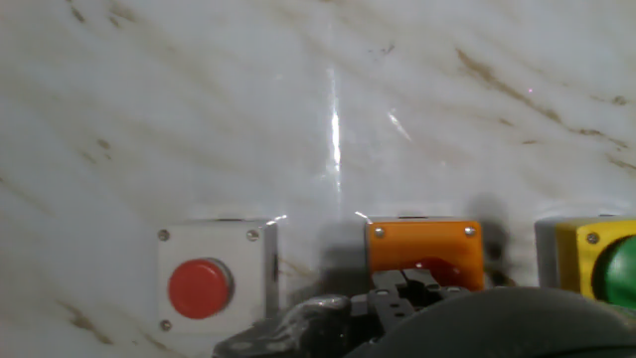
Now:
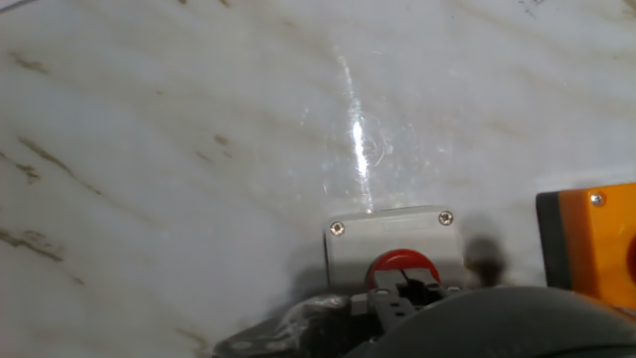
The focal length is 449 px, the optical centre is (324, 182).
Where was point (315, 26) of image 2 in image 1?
[193, 52]
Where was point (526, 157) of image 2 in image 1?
[358, 185]
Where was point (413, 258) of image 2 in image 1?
[206, 264]
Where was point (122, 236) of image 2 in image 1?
[13, 216]
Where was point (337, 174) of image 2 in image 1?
[198, 183]
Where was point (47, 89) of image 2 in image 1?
out of view
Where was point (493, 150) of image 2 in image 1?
[332, 176]
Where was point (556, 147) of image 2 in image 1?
[385, 179]
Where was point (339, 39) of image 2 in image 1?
[212, 66]
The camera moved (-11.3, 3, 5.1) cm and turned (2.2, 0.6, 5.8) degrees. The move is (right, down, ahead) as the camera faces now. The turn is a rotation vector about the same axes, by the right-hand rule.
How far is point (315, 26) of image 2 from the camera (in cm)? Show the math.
Match in image 1: (193, 52)
Lens distortion: small
With the camera's turn undone = (193, 52) rotated by (-2.2, -0.6, -5.8) degrees = (178, 84)
Shift in x = 178 - 315 = -137 px
Pixels from centre = 178 - 324 = -146 px
Depth = (focal length * move right - pixels from centre * move ahead) / shift = (449 * (-11.3) - (-146) * 5.1) / (-137) = (-5073.7 - (-744.6)) / (-137) = -4329.1 / (-137) = 31.6 cm
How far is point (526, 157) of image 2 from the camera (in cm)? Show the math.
Match in image 1: (358, 185)
Lens distortion: small
With the camera's turn undone = (358, 185) rotated by (-2.2, -0.6, -5.8) degrees = (354, 199)
Shift in x = 354 - 526 = -172 px
Pixels from centre = 354 - 324 = 30 px
Depth = (focal length * move right - pixels from centre * move ahead) / shift = (449 * (-11.3) - 30 * 5.1) / (-172) = (-5073.7 - 153) / (-172) = -5226.7 / (-172) = 30.4 cm
